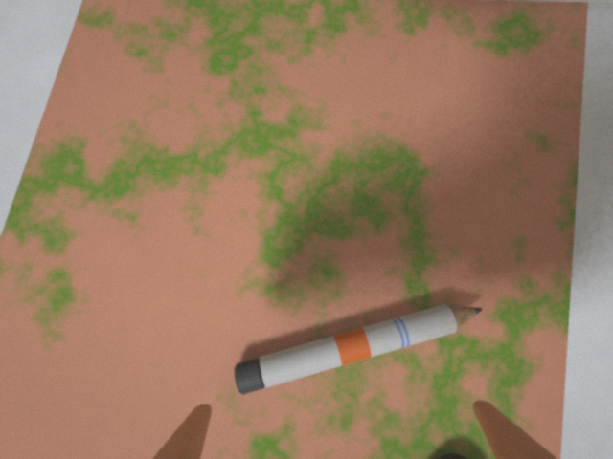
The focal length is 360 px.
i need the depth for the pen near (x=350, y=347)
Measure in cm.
13 centimetres
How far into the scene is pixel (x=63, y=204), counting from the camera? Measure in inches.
6 inches
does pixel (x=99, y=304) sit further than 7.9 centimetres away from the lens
Yes
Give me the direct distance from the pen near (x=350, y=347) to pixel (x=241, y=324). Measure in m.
0.04 metres
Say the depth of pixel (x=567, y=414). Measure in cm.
14 centimetres
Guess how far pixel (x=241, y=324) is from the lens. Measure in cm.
14 centimetres
